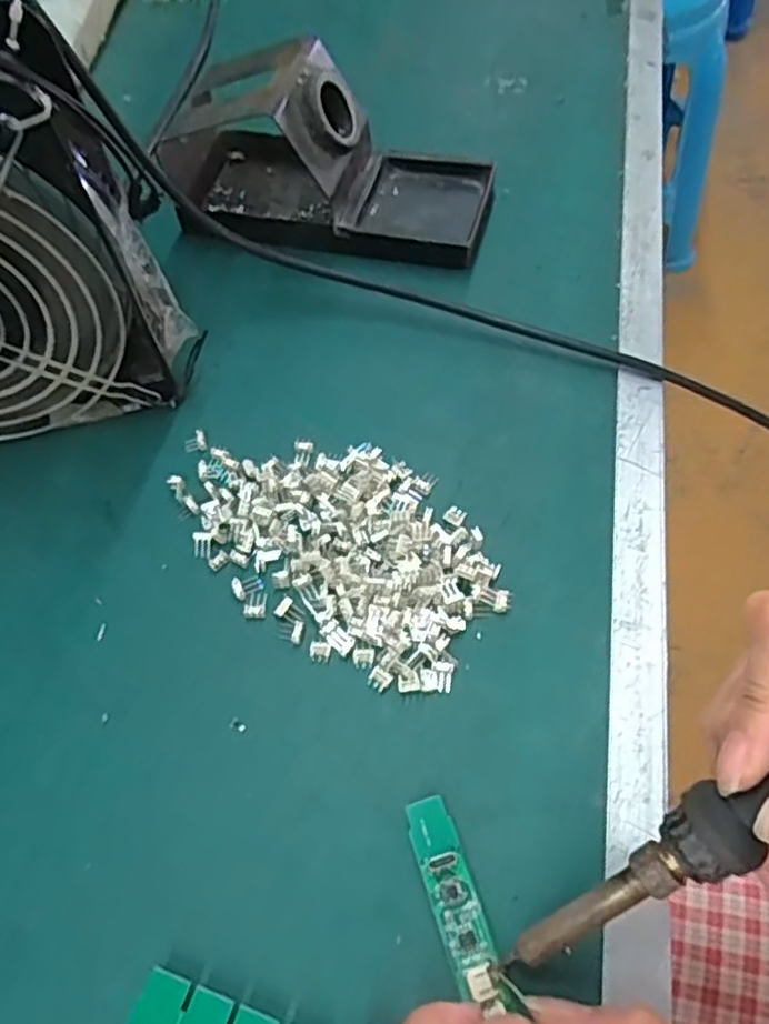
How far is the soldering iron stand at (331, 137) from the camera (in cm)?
36.9
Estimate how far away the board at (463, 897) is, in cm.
21.9
